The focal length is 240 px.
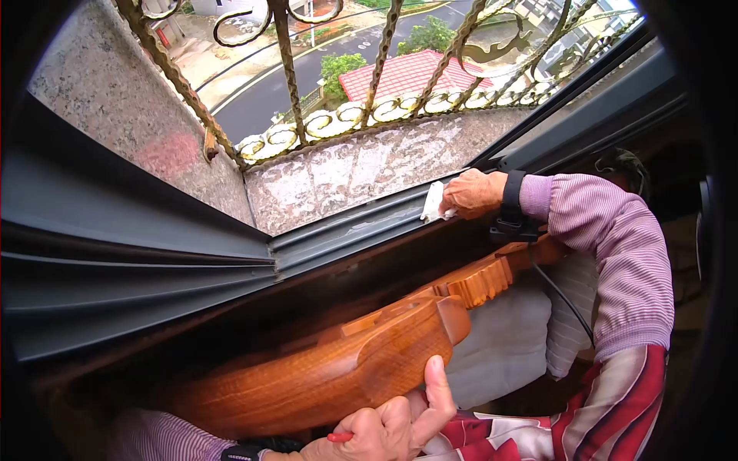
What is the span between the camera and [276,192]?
0.42 m

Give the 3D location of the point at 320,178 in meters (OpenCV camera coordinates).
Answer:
(-0.067, -0.108, 0.430)

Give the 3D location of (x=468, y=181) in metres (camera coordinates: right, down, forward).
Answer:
(0.160, -0.079, 0.302)

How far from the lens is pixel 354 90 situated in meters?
5.88

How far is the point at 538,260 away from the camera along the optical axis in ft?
0.83

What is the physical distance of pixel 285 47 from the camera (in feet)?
0.58

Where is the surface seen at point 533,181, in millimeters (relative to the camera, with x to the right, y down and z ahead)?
(206, -64, 213)

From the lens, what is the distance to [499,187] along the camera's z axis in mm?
249

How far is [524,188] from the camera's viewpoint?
22.0cm

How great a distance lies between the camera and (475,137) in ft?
1.59

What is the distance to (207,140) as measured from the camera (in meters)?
0.24

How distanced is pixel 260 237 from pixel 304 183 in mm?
134

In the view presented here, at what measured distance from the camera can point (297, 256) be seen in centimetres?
38.3
